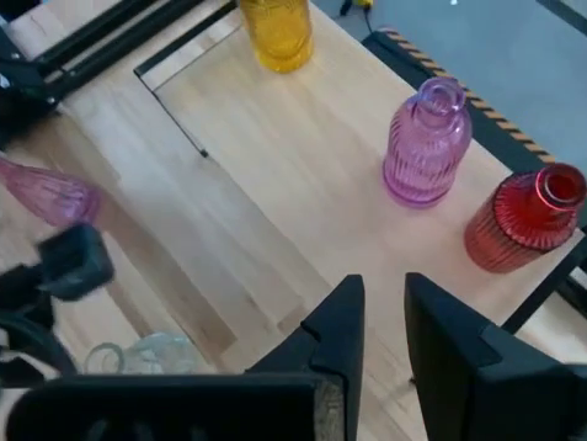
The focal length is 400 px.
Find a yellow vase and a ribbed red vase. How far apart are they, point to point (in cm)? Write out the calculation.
Yellow vase: at (271, 25), depth ≈ 35.6 cm
Ribbed red vase: at (523, 223), depth ≈ 25.8 cm
Offset in the image plane ≈ 25.5 cm
Depth offset = 35.6 - 25.8 = 9.8 cm
Total distance = √(offset in the image plane² + depth offset²) = √(25.5² + 9.8²) = 27.3 cm
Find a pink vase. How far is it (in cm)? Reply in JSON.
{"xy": [58, 196], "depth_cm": 48.2}
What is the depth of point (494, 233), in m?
0.286
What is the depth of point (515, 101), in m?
1.532
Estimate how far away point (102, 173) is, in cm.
55.2
